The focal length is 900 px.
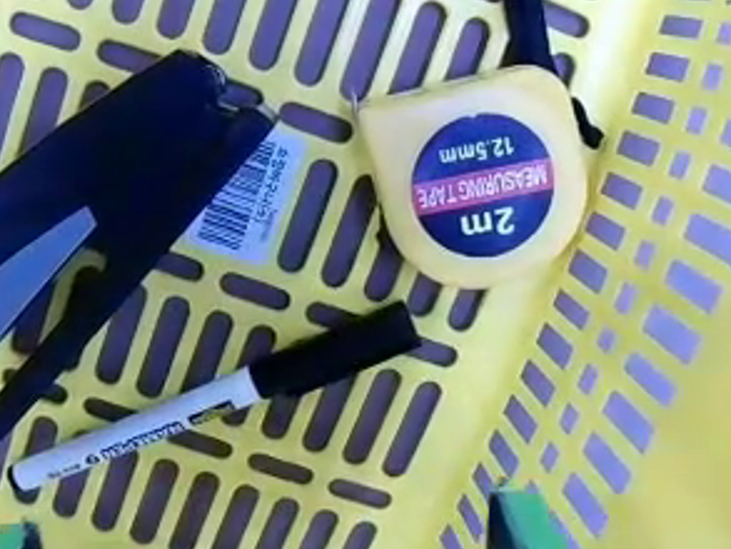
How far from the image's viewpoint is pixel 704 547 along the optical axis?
0.566 ft

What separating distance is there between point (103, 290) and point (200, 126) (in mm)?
52

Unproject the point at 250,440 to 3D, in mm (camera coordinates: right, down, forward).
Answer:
(-36, 53, 282)

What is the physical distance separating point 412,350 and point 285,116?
78 millimetres

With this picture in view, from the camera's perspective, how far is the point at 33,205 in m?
0.225

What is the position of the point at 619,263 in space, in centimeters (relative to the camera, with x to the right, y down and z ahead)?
(6.9, -0.3, 23.7)

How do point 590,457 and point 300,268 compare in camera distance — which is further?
point 300,268

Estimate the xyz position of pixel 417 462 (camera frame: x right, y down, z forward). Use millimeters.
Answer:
(18, 61, 289)

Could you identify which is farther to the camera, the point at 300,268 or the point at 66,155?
the point at 300,268

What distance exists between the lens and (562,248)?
9.90 inches

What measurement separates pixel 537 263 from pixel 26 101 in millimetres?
153

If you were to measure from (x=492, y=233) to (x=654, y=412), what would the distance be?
69 millimetres

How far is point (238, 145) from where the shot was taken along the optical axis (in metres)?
0.226

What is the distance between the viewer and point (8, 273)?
23.5 centimetres

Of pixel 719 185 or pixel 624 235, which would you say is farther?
pixel 624 235

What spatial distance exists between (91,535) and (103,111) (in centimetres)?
14.8

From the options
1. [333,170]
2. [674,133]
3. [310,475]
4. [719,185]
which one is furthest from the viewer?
[310,475]

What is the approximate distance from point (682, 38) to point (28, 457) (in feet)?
0.762

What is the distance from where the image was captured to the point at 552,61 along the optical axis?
250mm

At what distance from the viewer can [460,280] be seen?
0.251 m

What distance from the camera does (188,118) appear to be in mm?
222

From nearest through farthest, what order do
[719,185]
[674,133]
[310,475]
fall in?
[719,185]
[674,133]
[310,475]

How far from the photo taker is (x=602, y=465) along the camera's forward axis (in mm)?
216
